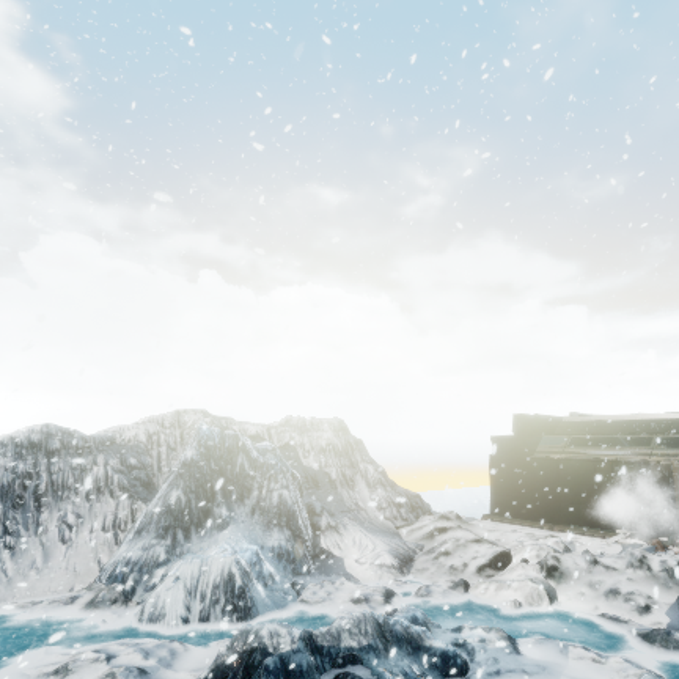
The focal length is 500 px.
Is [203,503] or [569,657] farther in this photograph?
[203,503]

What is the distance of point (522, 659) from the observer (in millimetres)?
10339

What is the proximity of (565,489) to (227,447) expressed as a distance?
46.9ft

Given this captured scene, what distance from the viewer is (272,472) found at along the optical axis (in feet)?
67.2

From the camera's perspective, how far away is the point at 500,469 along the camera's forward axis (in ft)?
75.8

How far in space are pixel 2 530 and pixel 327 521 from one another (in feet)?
36.0

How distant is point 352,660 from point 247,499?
11.0 metres

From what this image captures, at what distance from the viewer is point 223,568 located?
550 inches

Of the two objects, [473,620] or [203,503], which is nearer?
[473,620]

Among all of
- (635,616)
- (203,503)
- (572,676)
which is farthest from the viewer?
(203,503)

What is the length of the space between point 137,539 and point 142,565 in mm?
1603

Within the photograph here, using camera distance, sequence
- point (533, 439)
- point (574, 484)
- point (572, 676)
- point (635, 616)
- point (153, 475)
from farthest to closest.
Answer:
point (533, 439), point (153, 475), point (574, 484), point (635, 616), point (572, 676)

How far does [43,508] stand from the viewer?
18.2 metres

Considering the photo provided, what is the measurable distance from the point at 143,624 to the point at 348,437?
534 inches

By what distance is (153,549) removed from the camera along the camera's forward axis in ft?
53.5

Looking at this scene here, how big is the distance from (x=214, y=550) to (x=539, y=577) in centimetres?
1017

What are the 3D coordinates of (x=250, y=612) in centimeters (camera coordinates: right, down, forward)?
(-229, 722, 1311)

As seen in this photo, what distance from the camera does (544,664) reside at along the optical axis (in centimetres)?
1012

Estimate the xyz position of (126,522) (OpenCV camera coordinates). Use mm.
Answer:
(-7786, 6872, 18780)

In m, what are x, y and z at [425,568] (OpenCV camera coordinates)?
(3.00, 8.04, 17.09)

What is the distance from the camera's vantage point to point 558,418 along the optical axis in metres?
24.3

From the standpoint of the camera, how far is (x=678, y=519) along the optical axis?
54.9ft

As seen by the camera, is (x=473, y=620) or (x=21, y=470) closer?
(x=473, y=620)
